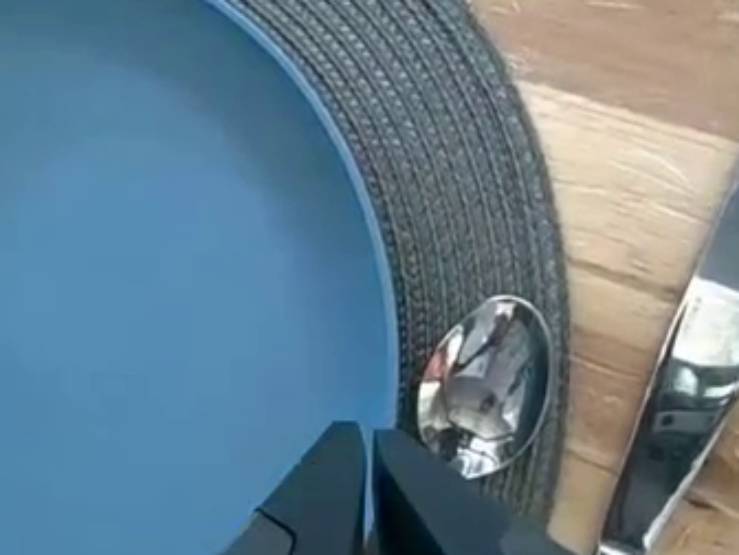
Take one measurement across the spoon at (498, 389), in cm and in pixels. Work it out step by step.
Actual span: about 3.3 cm
Edges: (435, 353), (543, 415)
Span in the image = sqrt((543 - 435)^2 + (415 - 353)^2) = 125 px
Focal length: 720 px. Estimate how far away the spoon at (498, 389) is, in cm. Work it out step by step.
Depth = focal length * actual span / span in the image = 720 * 3.3 / 125 = 19.0 cm
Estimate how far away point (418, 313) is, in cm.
20.7
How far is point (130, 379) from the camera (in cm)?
24.2
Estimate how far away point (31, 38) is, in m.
0.253
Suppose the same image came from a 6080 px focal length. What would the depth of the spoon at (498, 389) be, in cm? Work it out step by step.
Depth = focal length * actual span / span in the image = 6080 * 3.3 / 125 = 160.5 cm
